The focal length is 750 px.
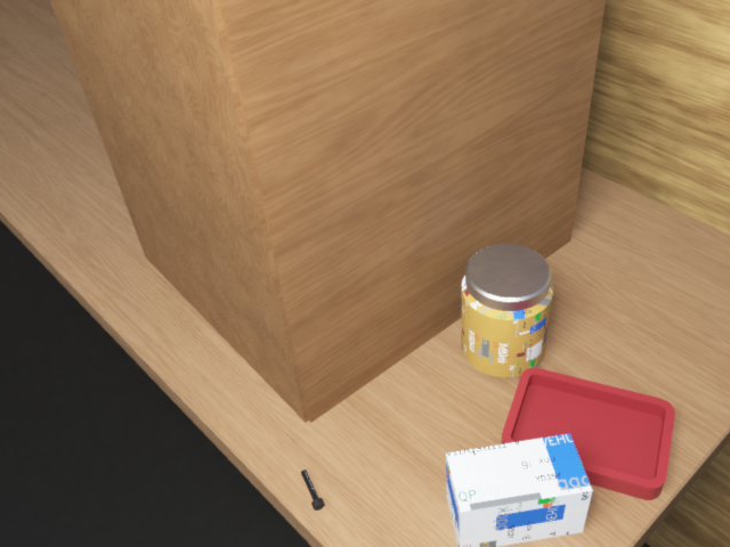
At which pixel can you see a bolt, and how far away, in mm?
(316,500), 575 mm

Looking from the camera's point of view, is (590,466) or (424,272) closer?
(590,466)

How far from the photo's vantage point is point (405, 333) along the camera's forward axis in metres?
0.666

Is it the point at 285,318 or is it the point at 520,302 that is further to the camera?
the point at 520,302

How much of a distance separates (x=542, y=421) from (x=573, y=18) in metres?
0.327

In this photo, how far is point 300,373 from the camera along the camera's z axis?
59.6 cm

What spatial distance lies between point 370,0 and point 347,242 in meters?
0.174

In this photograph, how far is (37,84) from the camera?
1131 mm

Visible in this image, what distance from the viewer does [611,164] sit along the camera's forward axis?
1.054 metres

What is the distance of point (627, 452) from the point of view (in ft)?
1.937

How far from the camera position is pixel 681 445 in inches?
23.44

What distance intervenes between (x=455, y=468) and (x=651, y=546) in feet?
3.728

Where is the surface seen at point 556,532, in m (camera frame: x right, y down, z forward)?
(0.139, 0.189, 0.543)

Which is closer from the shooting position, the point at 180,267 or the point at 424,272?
the point at 424,272

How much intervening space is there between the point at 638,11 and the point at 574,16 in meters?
0.369

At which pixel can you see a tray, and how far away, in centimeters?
(599, 429), 60.9 centimeters

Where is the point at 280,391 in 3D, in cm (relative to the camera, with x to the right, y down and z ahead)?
(-7.4, 10.3, 65.6)

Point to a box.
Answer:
(517,491)

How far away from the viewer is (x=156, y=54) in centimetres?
49.2

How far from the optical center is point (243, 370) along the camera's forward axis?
27.13 inches

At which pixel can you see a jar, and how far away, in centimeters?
[505,309], 59.9 centimeters
